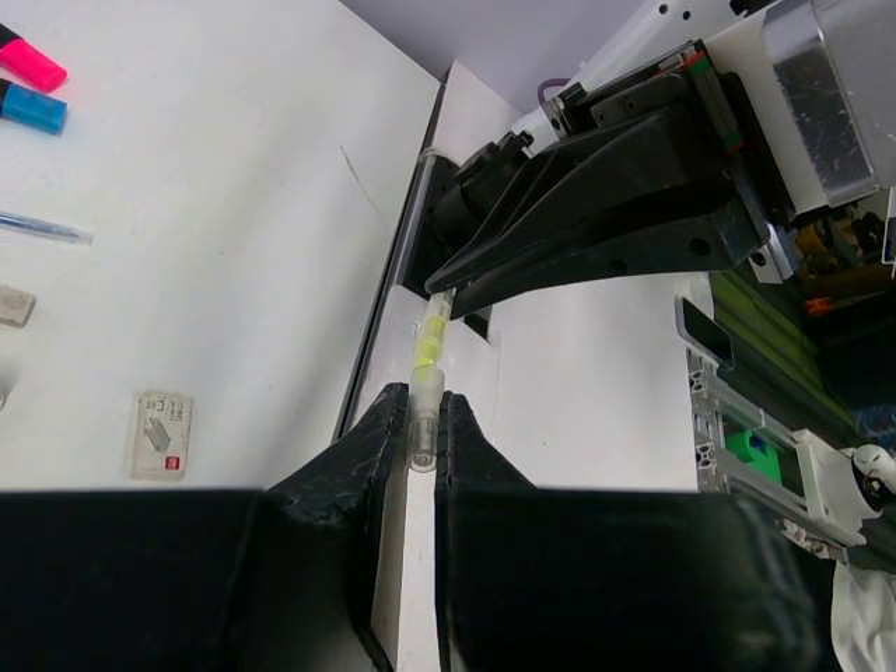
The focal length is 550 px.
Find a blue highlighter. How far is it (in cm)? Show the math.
Position in the image: (23, 105)
Edges: (25, 123), (35, 91)
Apparent size = sqrt((35 - 25)^2 + (123 - 91)^2) = 34 px
Physical size ≈ 2.4 cm
Distance = focal length * physical size / apparent size = 550 * 2.4 / 34 = 38.8 cm
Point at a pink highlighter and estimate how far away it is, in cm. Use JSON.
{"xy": [42, 80], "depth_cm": 39.3}
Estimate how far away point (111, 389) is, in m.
0.356
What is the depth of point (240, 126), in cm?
49.8
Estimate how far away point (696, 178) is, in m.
0.160
